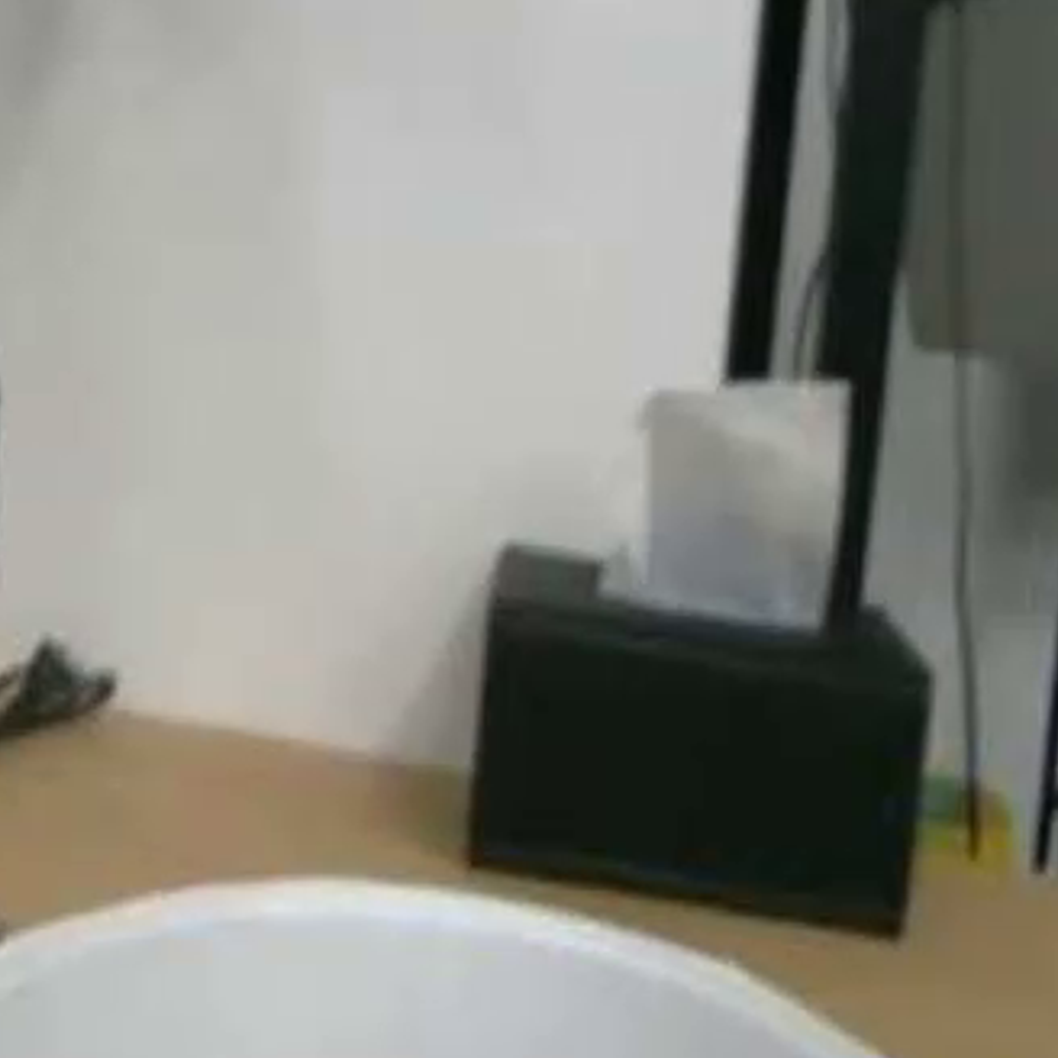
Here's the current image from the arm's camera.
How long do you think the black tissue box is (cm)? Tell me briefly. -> About 20 cm, I think.
